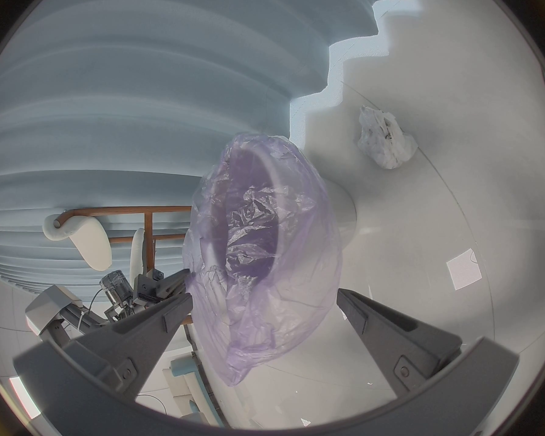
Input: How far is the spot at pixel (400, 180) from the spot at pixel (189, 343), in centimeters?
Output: 413.0 centimeters
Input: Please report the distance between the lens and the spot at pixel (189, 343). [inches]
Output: 100.9 inches
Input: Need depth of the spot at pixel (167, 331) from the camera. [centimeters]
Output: 6.2 centimeters
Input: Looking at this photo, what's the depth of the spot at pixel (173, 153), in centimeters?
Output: 37.3 centimeters
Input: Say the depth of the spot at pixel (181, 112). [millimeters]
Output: 269 millimeters
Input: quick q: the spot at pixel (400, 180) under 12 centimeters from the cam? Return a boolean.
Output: false
